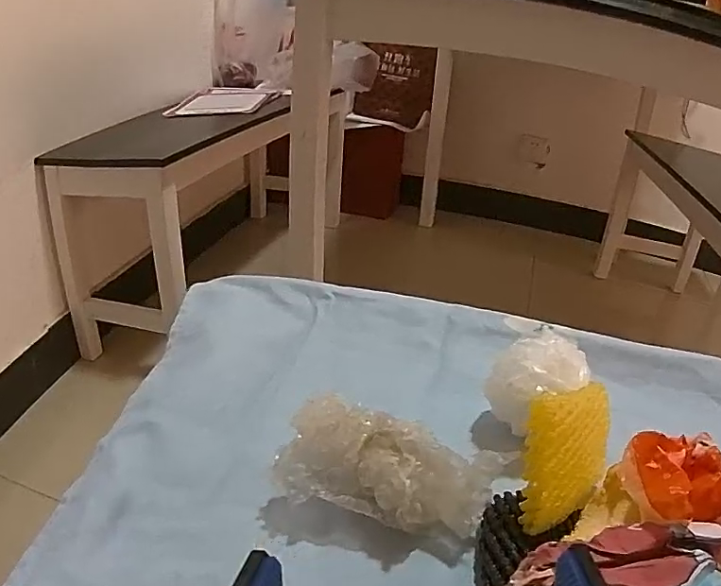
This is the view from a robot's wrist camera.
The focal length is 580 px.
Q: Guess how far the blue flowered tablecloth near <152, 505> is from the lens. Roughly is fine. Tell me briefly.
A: Roughly 25 cm.
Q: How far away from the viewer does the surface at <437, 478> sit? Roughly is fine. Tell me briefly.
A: 23 cm, roughly.
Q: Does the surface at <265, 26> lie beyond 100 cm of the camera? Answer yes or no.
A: yes
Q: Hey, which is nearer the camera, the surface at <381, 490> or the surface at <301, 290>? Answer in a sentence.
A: That's the surface at <381, 490>.
